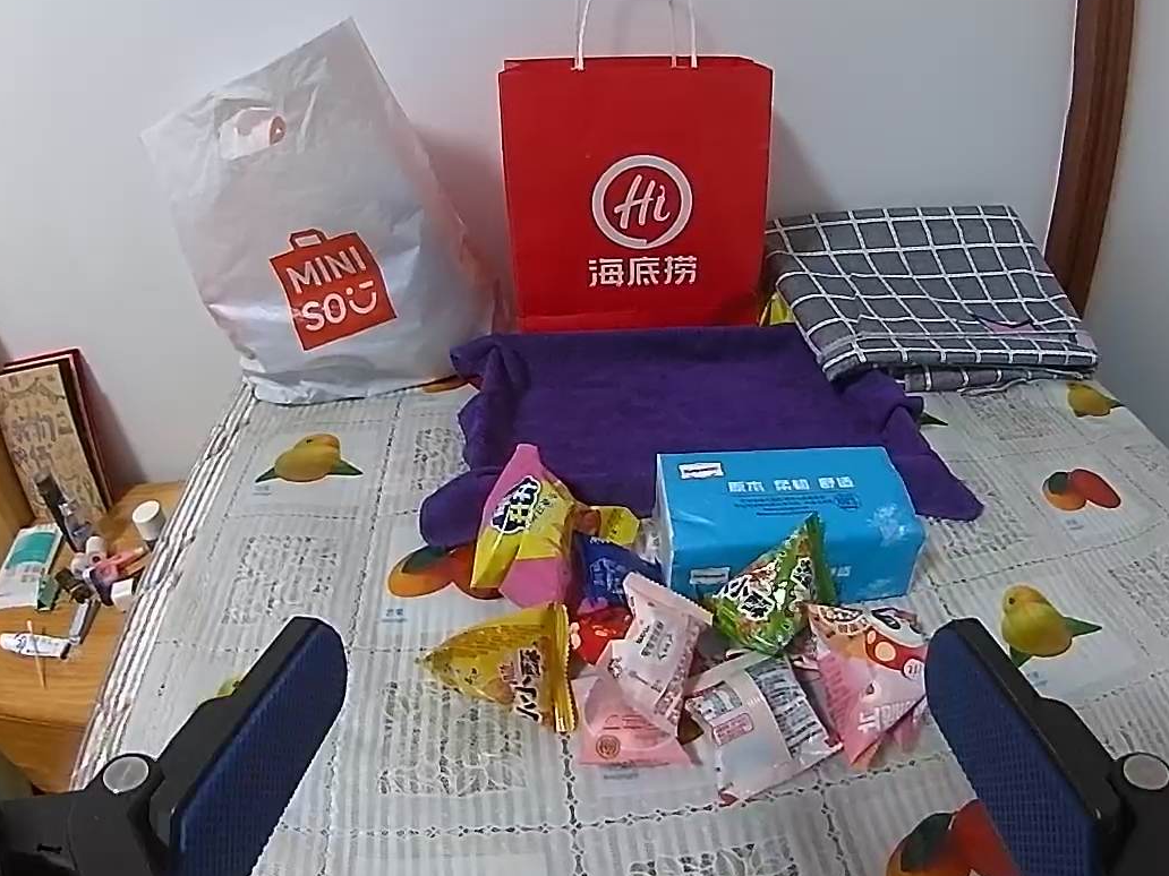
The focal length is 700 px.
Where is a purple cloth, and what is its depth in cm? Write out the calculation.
Position in the image: (662, 410)
Endpoints: (463, 441), (917, 417)
Size in pixels = √((917 − 463)² + (441 − 417)²) = 455 px
Real size ≈ 34.6 cm
Depth = focal length × real size ÷ size in pixels = 700 × 34.6 ÷ 455 = 53.2 cm
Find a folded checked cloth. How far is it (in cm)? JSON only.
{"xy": [922, 297], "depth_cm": 65.5}
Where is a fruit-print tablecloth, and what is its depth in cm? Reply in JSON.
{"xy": [469, 840], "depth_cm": 27.8}
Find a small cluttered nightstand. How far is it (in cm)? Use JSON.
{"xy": [61, 613], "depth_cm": 54.7}
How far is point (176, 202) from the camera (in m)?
0.467
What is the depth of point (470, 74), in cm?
58.8
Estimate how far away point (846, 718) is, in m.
0.307
